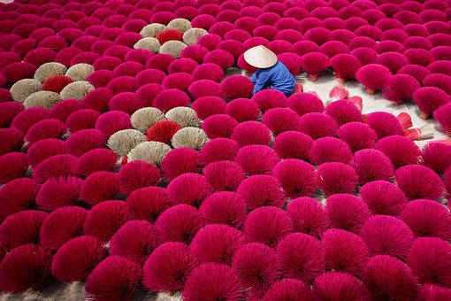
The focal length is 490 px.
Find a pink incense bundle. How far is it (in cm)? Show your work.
Pixel: (419, 182)
Opposite edges: (395, 173), (444, 191)
Size in pixels = sqrt((444 - 395)**2 + (191 - 173)**2) = 52 px
Real size ~ 50.9 cm
Depth = focal length * real size / size in pixels = 490 * 50.9 / 52 = 479.6 cm
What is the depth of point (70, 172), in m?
5.045
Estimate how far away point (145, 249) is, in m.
4.366
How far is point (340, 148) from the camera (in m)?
5.041
